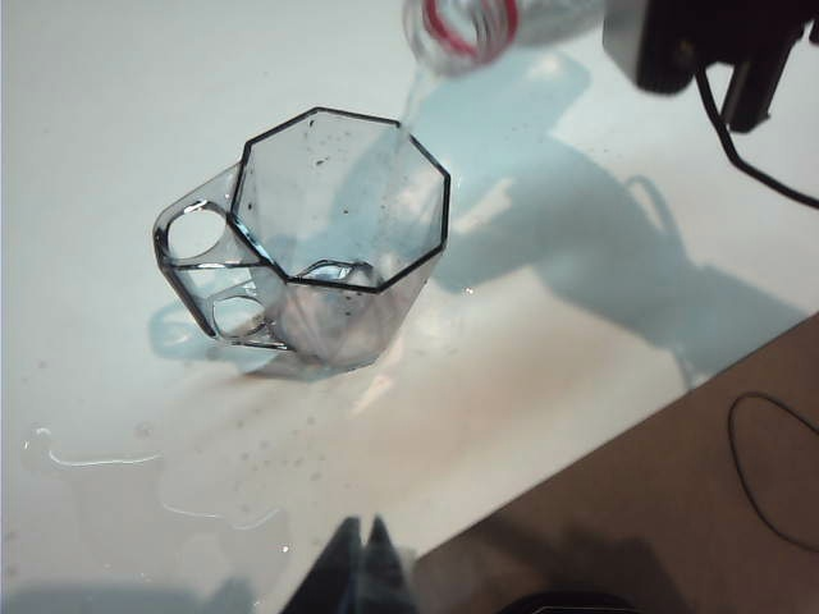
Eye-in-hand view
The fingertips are 174 mm off the table.
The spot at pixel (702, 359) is 0 mm above the table.
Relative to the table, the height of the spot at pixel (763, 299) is 0 mm.
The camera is 276 mm above the table.
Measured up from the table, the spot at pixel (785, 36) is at 152 mm.
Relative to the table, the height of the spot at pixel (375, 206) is 55 mm.
